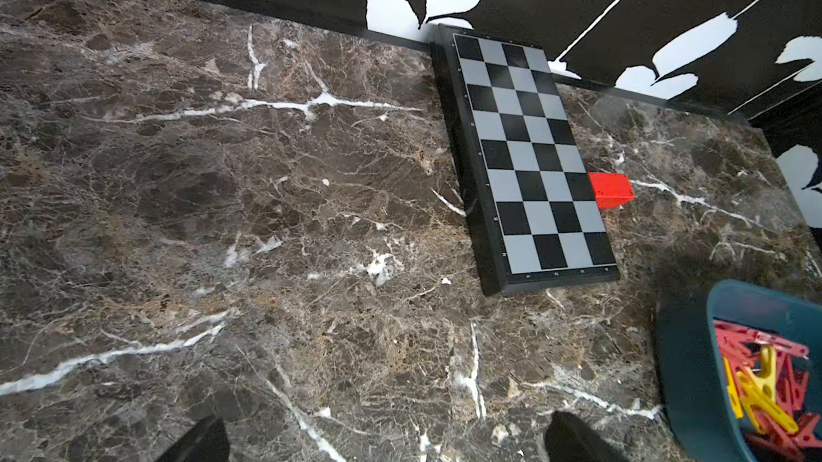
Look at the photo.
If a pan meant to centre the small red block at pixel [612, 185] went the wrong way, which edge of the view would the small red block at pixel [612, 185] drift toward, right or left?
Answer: right
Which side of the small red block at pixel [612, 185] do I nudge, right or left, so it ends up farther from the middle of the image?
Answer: left
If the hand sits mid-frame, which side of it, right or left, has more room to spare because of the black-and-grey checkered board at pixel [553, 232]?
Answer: left
